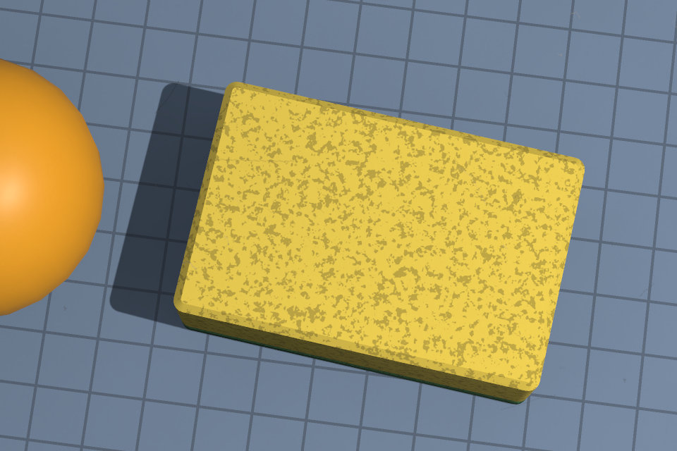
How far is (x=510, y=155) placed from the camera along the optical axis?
0.542 meters

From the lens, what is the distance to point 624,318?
0.572 meters

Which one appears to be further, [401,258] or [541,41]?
[541,41]

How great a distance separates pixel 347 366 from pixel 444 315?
0.044 meters

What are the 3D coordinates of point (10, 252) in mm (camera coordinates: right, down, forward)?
(-81, 7, 520)

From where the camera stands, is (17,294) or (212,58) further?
(212,58)

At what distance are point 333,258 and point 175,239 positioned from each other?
0.058 metres

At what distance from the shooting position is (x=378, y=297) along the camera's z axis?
21.08 inches

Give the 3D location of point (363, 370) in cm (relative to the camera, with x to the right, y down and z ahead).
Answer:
(0.7, 3.9, 56.9)

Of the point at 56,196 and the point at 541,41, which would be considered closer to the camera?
the point at 56,196

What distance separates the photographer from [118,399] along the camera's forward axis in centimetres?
56.7

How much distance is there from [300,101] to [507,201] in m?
0.059

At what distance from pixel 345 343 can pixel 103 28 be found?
0.120 metres

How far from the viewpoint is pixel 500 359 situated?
53.3 cm

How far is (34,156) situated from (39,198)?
0.034 feet

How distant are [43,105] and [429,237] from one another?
0.337ft

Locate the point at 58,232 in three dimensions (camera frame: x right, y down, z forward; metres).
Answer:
(-0.070, 0.002, 0.526)

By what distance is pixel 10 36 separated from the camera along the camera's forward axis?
0.585 meters

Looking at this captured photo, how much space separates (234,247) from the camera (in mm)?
537

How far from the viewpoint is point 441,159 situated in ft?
1.779

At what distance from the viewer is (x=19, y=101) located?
0.524 m
